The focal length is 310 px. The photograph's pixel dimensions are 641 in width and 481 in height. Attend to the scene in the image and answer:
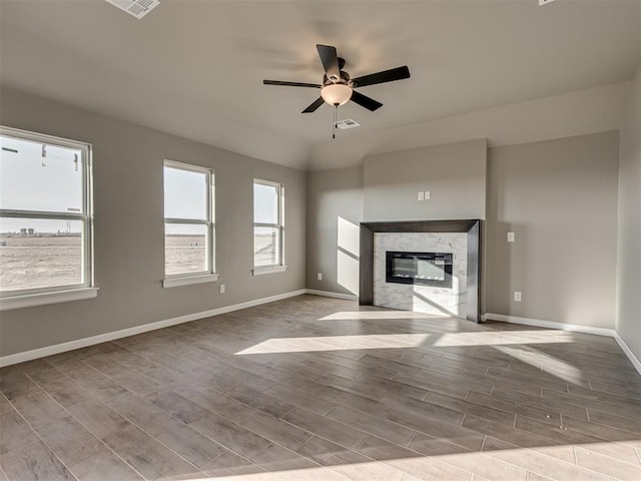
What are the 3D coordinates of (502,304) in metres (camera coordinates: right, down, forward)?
(2.67, 0.93, 4.62)

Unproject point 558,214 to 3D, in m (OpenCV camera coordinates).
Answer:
(3.17, -0.34, 4.20)

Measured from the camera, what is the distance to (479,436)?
77.0 inches

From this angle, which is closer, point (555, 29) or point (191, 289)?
point (555, 29)

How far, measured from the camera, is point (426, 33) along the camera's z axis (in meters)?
2.60

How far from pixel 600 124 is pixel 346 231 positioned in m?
3.94

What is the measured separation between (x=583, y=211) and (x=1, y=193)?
6492 millimetres

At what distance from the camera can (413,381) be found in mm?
2697

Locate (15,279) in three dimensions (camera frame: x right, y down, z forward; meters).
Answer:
(-2.97, 0.38, 3.06)

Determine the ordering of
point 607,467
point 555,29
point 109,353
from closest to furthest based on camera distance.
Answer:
point 607,467 → point 555,29 → point 109,353

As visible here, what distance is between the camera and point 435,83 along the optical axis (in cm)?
344

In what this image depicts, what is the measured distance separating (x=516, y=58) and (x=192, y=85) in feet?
10.9

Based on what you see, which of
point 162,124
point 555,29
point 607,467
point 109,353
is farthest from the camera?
point 162,124

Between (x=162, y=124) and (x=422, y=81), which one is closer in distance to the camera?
(x=422, y=81)

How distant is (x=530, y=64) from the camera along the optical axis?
304 centimetres

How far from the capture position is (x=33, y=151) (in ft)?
10.4

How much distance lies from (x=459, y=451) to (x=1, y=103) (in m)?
4.60

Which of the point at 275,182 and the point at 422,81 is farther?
the point at 275,182

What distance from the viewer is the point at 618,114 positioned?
3711 mm

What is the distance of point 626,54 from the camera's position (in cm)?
286

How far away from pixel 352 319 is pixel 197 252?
253cm

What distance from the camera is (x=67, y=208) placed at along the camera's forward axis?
3389 millimetres

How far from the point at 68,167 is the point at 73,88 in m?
0.82
